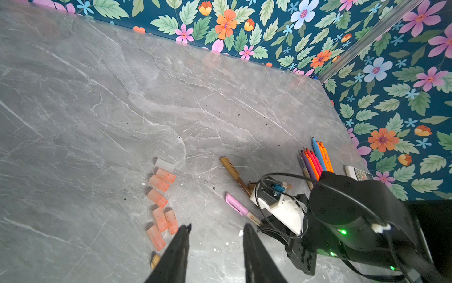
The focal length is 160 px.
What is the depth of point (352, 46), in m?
0.69
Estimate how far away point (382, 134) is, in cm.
63.3
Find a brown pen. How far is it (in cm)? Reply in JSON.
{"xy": [228, 165], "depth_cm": 36.5}
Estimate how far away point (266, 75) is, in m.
0.62
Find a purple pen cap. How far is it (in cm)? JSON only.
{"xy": [234, 203], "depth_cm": 33.9}
